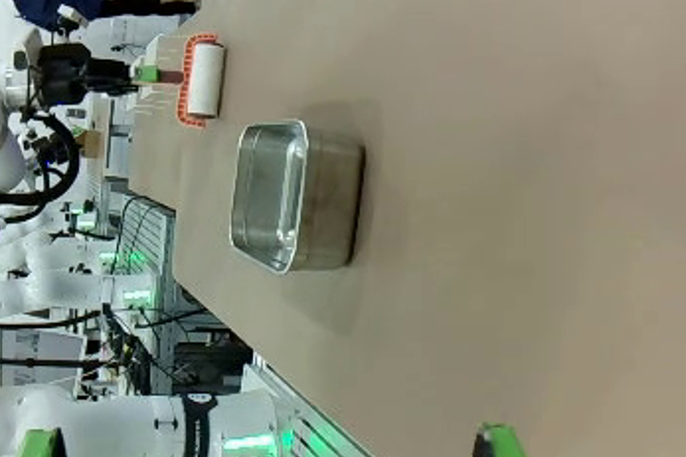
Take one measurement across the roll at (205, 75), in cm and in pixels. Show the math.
True size ~ 10.9 cm
Opposite edges: (201, 116), (210, 41)
Size in pixels = sqrt((210 - 201)**2 + (116 - 41)**2) = 76 px
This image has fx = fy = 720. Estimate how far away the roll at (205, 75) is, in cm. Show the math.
Depth = focal length * true size / size in pixels = 720 * 10.9 / 76 = 103.3 cm
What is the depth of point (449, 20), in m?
0.47
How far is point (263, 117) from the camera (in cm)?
82.2
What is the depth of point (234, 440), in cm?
104.2
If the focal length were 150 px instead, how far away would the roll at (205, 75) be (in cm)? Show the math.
Depth = focal length * true size / size in pixels = 150 * 10.9 / 76 = 21.5 cm
